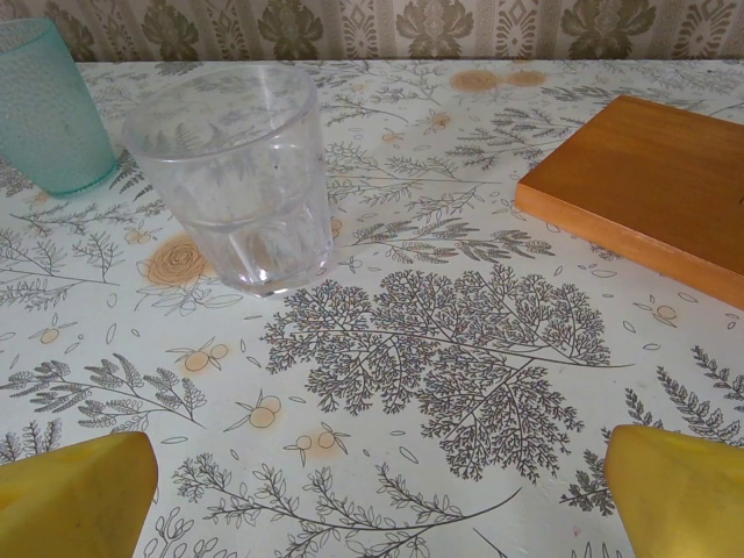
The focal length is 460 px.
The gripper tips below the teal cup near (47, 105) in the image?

Yes

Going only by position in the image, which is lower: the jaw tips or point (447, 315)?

The jaw tips

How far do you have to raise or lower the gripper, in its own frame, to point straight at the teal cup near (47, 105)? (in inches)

2.0 inches up

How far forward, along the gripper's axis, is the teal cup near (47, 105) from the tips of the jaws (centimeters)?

Approx. 22.8 centimeters

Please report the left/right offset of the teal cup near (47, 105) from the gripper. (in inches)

7.9 inches left

